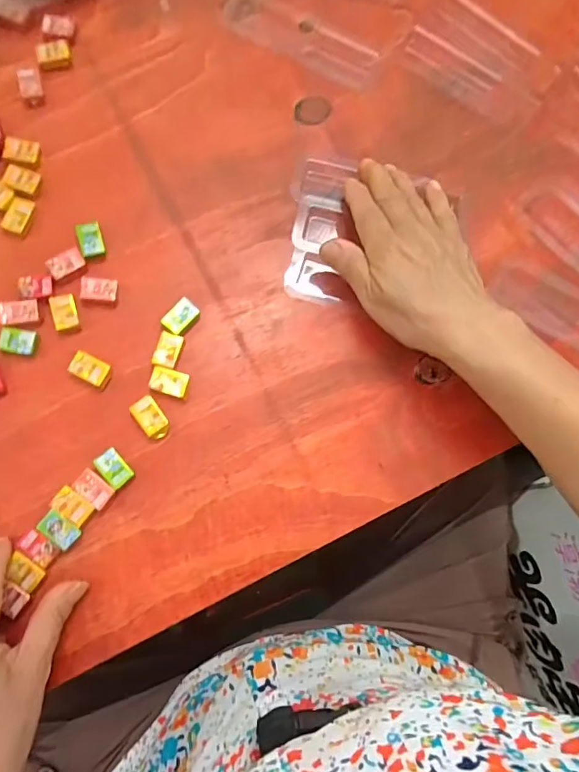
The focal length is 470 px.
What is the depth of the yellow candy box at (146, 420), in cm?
32.6
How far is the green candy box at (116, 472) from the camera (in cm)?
31.8
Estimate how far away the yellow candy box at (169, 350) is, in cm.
33.4
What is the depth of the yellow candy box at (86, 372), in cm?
32.9
